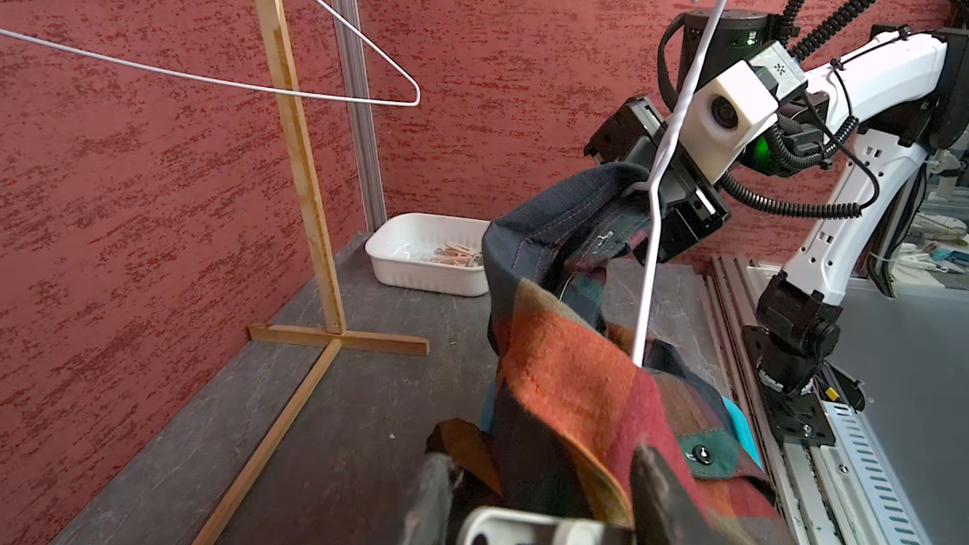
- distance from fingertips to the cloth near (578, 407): 2.3 centimetres
